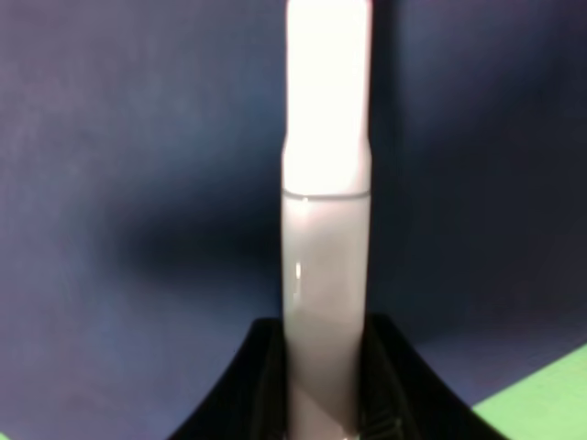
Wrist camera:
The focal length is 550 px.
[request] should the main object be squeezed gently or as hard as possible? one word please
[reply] gently
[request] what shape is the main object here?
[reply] it's long and straight, like a narrow tube.
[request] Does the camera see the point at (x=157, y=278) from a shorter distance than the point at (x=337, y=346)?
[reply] no
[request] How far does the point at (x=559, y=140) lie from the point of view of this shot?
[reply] around 12.0 cm
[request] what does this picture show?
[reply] a white pen or marker is between two black gripper fingers, above a dark bluish surface with a bit of bright green at the corner.
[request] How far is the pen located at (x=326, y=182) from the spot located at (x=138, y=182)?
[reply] around 4.8 cm
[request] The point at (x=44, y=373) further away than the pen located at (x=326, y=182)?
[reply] yes
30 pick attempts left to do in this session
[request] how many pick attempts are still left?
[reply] there are 30 pick attempts left.
